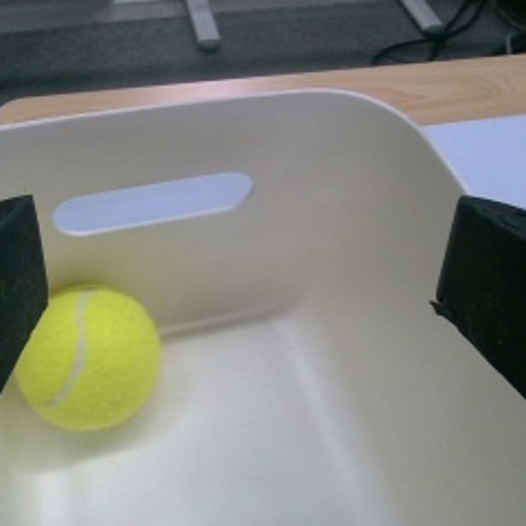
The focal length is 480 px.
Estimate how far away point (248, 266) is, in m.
0.250
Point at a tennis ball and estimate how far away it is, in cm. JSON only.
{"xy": [88, 367], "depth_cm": 20.7}
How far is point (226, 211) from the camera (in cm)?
21.7
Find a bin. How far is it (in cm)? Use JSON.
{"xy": [329, 415], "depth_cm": 24.9}
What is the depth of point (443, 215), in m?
0.162
